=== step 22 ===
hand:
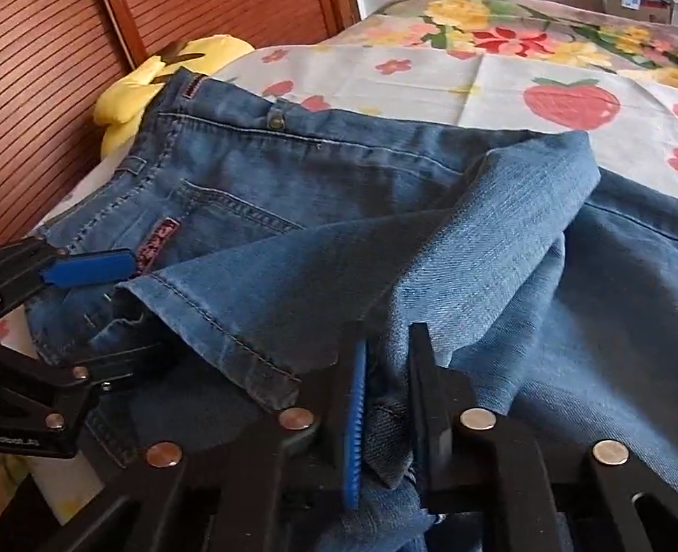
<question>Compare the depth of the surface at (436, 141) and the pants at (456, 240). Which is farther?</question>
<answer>The surface at (436, 141)</answer>
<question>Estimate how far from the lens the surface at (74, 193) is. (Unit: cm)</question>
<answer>About 40.4 cm</answer>
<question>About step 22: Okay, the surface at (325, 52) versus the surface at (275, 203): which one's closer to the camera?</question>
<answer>The surface at (275, 203)</answer>
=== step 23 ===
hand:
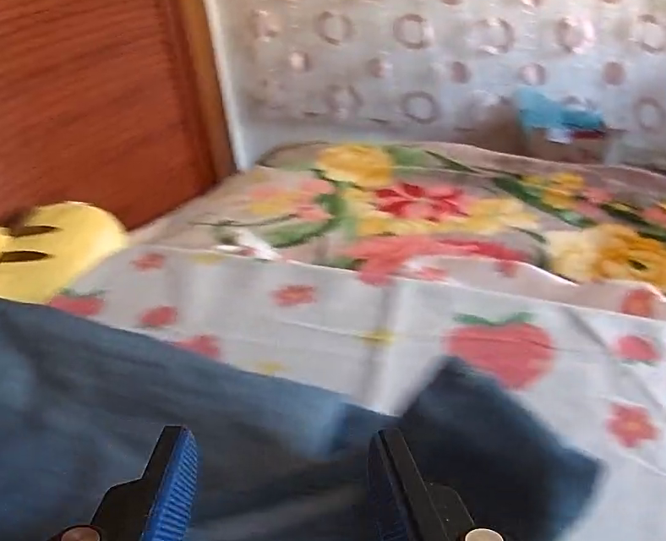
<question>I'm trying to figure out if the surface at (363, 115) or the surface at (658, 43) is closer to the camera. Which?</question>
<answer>The surface at (658, 43)</answer>
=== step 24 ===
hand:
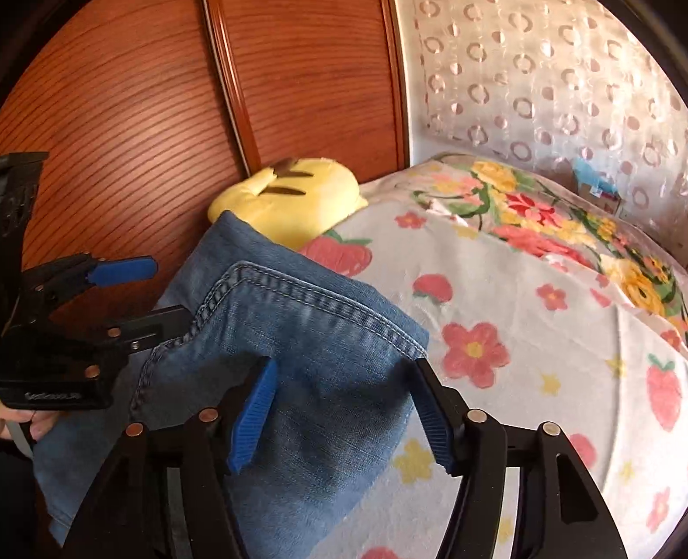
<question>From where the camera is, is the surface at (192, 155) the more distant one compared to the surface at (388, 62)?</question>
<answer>Nope</answer>
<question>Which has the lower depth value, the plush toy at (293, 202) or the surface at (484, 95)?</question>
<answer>The plush toy at (293, 202)</answer>
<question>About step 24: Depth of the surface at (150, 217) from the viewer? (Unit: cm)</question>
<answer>About 49.7 cm</answer>
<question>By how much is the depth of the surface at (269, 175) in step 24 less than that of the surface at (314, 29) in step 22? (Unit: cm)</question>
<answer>61.4 cm</answer>
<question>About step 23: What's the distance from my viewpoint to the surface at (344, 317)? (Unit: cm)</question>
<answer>About 41.3 cm</answer>
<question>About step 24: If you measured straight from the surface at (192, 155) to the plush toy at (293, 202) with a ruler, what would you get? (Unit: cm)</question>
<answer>About 26.9 cm</answer>
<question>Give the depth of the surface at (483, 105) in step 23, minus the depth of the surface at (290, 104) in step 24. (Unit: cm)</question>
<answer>131.5 cm</answer>
